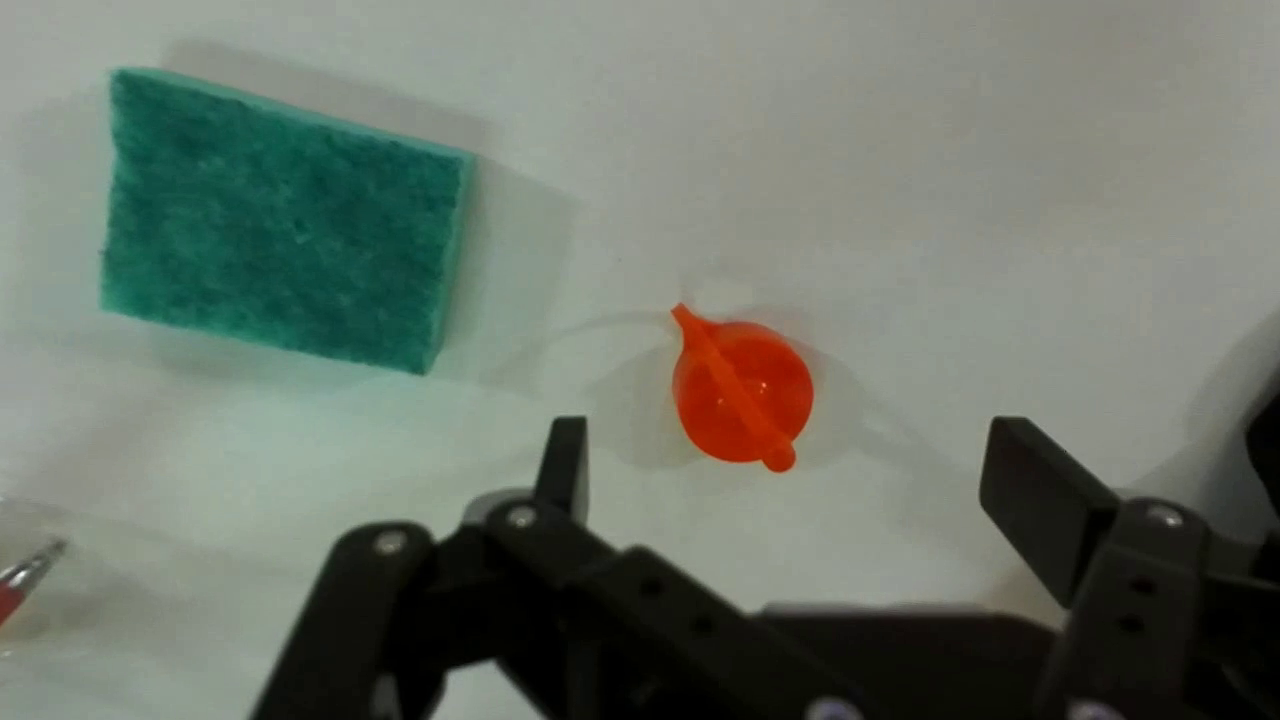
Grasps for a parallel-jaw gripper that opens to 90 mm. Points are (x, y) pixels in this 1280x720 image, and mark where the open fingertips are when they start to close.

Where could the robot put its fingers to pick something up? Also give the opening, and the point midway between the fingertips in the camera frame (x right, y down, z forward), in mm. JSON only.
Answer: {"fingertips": [[283, 365], [326, 70]], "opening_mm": 83, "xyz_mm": [-93, -37, 200]}

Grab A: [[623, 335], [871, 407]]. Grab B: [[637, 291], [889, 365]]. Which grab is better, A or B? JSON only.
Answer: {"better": "A", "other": "slips"}

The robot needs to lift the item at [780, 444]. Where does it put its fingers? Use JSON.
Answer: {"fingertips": [[653, 377], [828, 411]]}

